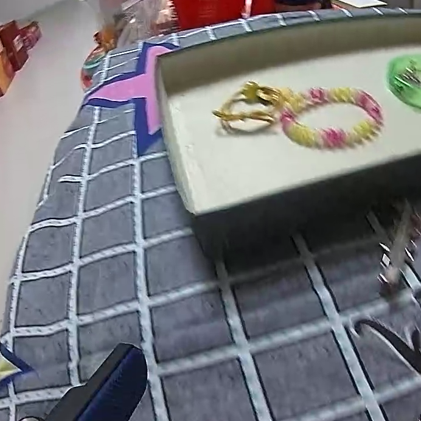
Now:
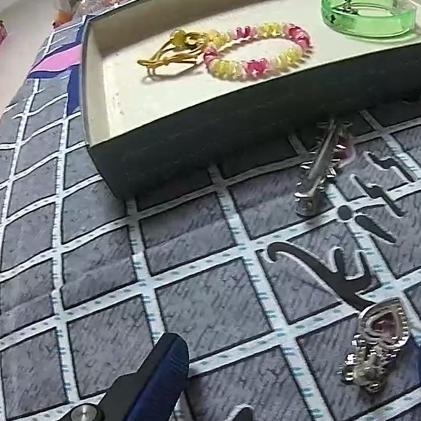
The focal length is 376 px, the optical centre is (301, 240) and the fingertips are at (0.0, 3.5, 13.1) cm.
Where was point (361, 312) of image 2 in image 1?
out of view
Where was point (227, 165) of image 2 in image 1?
[312, 237]
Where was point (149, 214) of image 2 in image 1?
[241, 279]
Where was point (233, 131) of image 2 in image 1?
[322, 209]
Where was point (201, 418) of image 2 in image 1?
out of view
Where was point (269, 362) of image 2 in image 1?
out of view
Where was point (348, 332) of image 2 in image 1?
out of view
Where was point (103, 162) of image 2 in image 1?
[201, 227]
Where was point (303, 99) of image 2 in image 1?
[381, 180]
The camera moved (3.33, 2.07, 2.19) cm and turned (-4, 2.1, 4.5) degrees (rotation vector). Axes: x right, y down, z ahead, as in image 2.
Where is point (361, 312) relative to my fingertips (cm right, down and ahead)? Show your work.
Match in image 1: out of view, so can't triangulate
Estimated depth ≈ 13.0 cm
Right of the camera = (x − centre x) × depth ÷ focal length = (361 − 301) × 13.0 ÷ 376 = 2.1 cm
Down from the camera = (y − centre y) × depth ÷ focal length = (312 − 240) × 13.0 ÷ 376 = 2.5 cm
From the fingertips = (right, down, depth) − fingertips = (2.1, 2.5, 13.0) − (0.0, 3.5, 13.1) = (2.1, -1.0, -0.1) cm
Between the fingers? maybe
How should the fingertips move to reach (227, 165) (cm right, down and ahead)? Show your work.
Match in image 1: (312, 237)
Lens distortion: small
Without the rotation = (312, 237) rotated by (4, -2.1, -4.5) degrees = (297, 210)
Disparity in x = 297 − 227 = 70 px
Pixels from centre = 297 − 301 = -4 px
Depth = (focal length × move right − pixels from centre × move ahead) ÷ disparity = (376 × 3.33 − (-4) × 2.19) ÷ 70 = (1252.08 − (-8.76)) ÷ 70 = 1260.84 ÷ 70 = 18.0 cm
Right of the camera = (x − centre x) × depth ÷ focal length = (227 − 301) × 18.0 ÷ 376 = -3.5 cm
Down from the camera = (y − centre y) × depth ÷ focal length = (165 − 240) × 18.0 ÷ 376 = -3.6 cm
From the fingertips = (right, down, depth) − fingertips = (-3.5, -3.6, 18.0) − (0.0, 3.5, 13.1) = (-3.5, -7.1, 4.9) cm
Between the fingers? no
